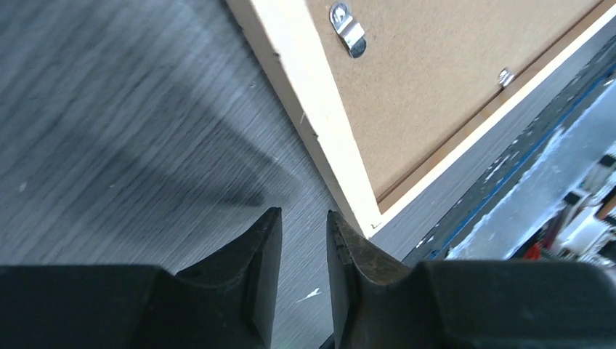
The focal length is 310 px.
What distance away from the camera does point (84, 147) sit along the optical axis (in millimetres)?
93

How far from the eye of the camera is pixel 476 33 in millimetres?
162

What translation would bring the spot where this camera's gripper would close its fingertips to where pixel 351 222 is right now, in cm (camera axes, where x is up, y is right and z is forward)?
(-0.8, 2.8, 3.2)

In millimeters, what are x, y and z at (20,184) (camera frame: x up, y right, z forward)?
(-2, -82, 88)

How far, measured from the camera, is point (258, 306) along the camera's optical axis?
85mm

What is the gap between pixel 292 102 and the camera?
0.111m

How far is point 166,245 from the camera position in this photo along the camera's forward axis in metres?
0.131

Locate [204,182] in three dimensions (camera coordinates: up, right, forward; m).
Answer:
(-0.002, -0.041, 0.125)

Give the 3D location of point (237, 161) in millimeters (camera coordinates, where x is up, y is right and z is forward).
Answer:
(6, -28, 128)

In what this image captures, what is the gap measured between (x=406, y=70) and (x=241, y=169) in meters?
0.088

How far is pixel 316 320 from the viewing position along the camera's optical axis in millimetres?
268

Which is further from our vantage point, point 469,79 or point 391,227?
point 391,227

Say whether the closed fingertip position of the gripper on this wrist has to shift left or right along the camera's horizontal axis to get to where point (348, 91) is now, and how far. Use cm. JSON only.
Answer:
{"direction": "right", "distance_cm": 1.9}

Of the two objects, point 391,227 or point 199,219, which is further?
point 391,227

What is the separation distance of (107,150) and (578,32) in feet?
0.973

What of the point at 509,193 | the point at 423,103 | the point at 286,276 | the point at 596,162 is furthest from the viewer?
the point at 596,162

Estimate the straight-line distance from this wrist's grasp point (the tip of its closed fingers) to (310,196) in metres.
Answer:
0.021

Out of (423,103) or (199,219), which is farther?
(423,103)

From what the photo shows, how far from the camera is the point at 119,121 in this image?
9.4cm

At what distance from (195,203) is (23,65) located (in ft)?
0.225

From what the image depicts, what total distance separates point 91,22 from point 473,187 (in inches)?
12.86

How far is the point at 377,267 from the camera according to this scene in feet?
0.254

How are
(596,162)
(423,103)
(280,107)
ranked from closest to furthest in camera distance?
1. (280,107)
2. (423,103)
3. (596,162)

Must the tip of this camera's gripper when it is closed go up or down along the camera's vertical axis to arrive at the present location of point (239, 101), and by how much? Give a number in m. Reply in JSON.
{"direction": "up", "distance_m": 0.045}

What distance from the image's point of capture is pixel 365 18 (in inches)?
4.66

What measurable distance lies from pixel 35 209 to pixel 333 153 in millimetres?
101

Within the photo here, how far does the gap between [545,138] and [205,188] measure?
0.395 m
